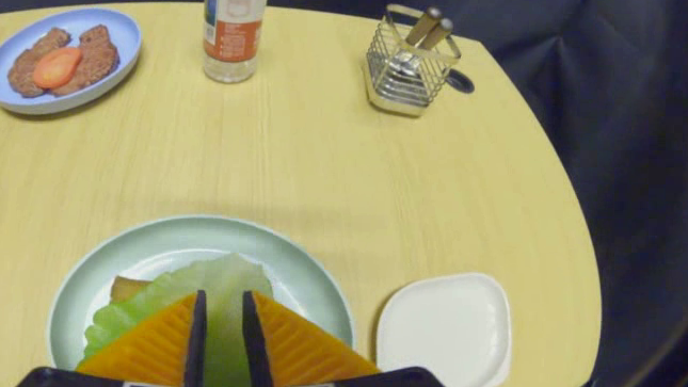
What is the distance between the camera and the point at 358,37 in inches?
18.75

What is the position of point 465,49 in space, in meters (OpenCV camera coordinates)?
(0.251, -0.287, 0.566)

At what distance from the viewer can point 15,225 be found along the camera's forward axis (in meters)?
0.185

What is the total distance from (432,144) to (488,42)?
60.0cm

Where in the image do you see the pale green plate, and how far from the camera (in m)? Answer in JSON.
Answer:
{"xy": [93, 280], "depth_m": 0.180}

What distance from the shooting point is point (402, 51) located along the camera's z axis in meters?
0.324

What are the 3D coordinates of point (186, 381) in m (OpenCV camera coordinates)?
(-0.038, 0.064, 0.077)

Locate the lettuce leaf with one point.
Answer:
(222, 280)

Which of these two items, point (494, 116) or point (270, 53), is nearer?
point (270, 53)

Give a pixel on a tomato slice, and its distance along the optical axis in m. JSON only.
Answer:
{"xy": [57, 66], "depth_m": 0.245}

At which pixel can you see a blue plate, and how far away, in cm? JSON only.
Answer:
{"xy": [121, 37], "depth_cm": 31.2}

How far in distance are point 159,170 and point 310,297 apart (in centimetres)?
17.8

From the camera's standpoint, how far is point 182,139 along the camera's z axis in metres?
0.291

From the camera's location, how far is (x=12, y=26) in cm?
26.9

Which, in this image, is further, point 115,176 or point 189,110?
point 189,110

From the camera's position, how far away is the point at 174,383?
0.075 m

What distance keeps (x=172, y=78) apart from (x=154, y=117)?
7.1cm

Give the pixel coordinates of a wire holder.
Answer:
(409, 66)

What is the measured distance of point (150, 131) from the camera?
282 mm

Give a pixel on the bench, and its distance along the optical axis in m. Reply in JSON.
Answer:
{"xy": [286, 152], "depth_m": 0.320}

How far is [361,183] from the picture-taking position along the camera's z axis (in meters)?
0.326

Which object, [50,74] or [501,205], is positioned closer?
[50,74]

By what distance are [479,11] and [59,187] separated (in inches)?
35.15
